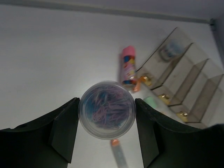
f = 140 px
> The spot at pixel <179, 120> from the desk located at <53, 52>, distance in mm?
447
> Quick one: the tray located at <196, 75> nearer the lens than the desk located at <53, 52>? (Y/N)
N
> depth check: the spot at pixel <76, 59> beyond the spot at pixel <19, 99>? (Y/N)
Y
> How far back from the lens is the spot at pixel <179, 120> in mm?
449
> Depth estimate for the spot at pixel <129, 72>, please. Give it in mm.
396
